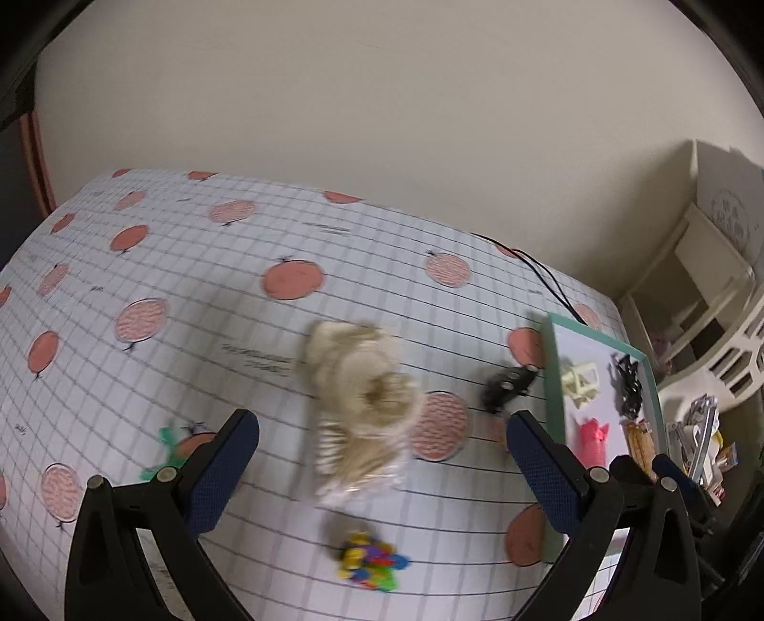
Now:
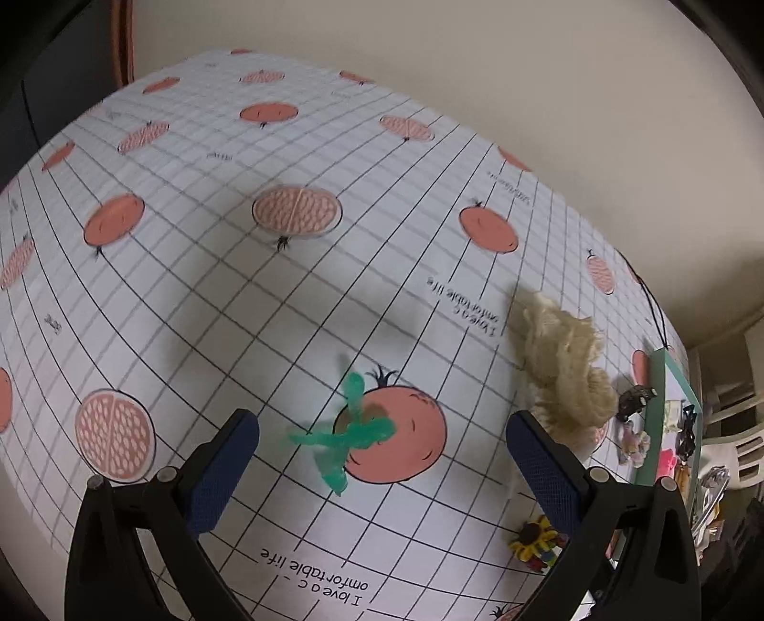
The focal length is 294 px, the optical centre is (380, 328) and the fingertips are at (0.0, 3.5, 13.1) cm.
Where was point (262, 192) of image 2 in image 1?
[120, 312]
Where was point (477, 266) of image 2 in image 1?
[271, 318]
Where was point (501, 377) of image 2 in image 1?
[296, 410]
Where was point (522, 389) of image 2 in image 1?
[313, 416]
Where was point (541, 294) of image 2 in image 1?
[337, 321]
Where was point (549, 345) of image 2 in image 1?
[318, 370]
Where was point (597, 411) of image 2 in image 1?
[382, 421]
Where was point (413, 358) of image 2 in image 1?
[213, 411]
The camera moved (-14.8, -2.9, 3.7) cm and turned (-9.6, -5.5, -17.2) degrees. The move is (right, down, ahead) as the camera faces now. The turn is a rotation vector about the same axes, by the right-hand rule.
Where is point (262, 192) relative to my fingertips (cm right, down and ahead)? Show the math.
Same point in image 1: (120, 312)
Lens distortion: too large to triangulate
Estimated depth ≈ 21.1 cm
Right of the camera ≈ -9.8 cm
Down from the camera ≈ -11.3 cm
From the fingertips = (right, down, depth) − fingertips = (-9.8, -11.3, 21.1) − (0.0, 3.5, 13.1) = (-9.8, -14.8, 8.0) cm
Would the fingertips close on that exact spot? no
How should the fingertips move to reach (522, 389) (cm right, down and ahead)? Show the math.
Same point in image 1: (313, 416)
Lens distortion: too large to triangulate
Estimated depth ≈ 19.7 cm
Right of the camera ≈ 10.5 cm
Down from the camera ≈ 4.5 cm
From the fingertips = (right, down, depth) − fingertips = (10.5, 4.5, 19.7) − (0.0, 3.5, 13.1) = (10.5, 1.0, 6.6) cm
Would the fingertips close on that exact spot? no
